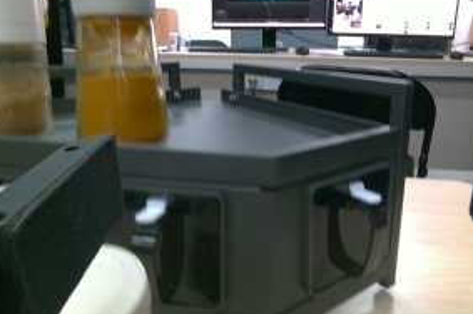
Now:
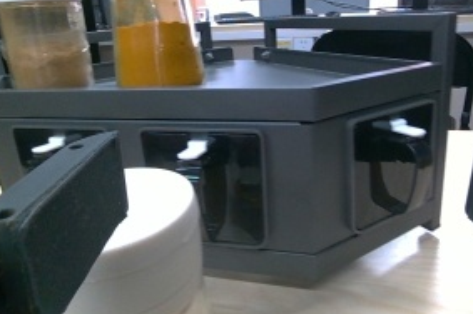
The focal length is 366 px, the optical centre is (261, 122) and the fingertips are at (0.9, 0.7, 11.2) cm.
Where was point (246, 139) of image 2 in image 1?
[207, 199]
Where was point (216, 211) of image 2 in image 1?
[172, 271]
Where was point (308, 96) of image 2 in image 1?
[270, 163]
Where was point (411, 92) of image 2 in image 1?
[370, 157]
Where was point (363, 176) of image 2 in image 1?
[321, 235]
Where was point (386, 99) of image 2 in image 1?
[346, 164]
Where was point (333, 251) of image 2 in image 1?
out of view
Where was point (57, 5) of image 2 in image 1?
[20, 49]
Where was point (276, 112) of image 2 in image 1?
[238, 176]
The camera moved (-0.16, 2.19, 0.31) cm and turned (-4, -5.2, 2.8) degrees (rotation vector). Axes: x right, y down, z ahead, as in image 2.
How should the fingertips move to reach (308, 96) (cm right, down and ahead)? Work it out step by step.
Match in image 1: (270, 163)
Lens distortion: small
Without the rotation = (270, 163) rotated by (4, 5.2, -2.8) degrees = (305, 136)
Parallax in y = 136 - 96 = 40 px
Pixels from centre = 136 - 122 = 14 px
Depth = (focal length × move down - pixels from centre × move ahead) / parallax = (366 × 2.19 - 14 × 0.31) / 40 = (801.54 - 4.34) / 40 = 797.2 / 40 = 19.9 cm
Right of the camera = (x - centre x) × depth / focal length = (308 - 261) × 19.9 / 366 = 2.6 cm
Down from the camera = (y - centre y) × depth / focal length = (96 - 122) × 19.9 / 366 = -1.4 cm
From the fingertips = (right, down, depth) - fingertips = (2.6, -1.4, 19.9) - (0.9, 0.7, 11.2) = (1.7, -2.1, 8.7) cm
Between the fingers? no
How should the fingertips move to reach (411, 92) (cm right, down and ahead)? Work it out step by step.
Match in image 1: (370, 157)
Lens distortion: small
Without the rotation = (370, 157) rotated by (4, 5.2, -2.8) degrees = (408, 126)
Parallax in y = 126 - 92 = 34 px
Pixels from centre = 126 - 122 = 4 px
Depth = (focal length × move down - pixels from centre × move ahead) / parallax = (366 × 2.19 - 4 × 0.31) / 34 = (801.54 - 1.24) / 34 = 800.3 / 34 = 23.5 cm
Right of the camera = (x - centre x) × depth / focal length = (411 - 261) × 23.5 / 366 = 9.6 cm
Down from the camera = (y - centre y) × depth / focal length = (92 - 122) × 23.5 / 366 = -1.9 cm
From the fingertips = (right, down, depth) - fingertips = (9.6, -1.9, 23.5) - (0.9, 0.7, 11.2) = (8.7, -2.6, 12.3) cm
Between the fingers? no
